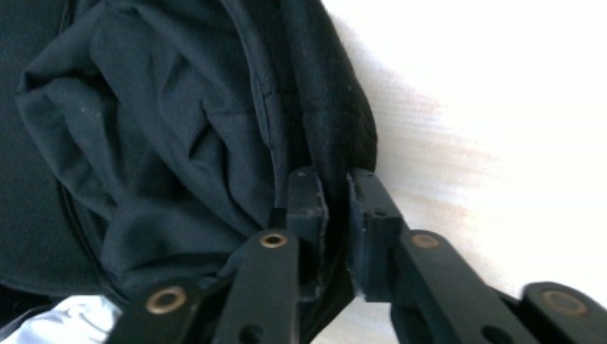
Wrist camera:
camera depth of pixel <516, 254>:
133 millimeters
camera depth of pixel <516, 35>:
125 millimeters
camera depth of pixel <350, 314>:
168 millimeters
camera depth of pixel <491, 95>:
131 millimeters
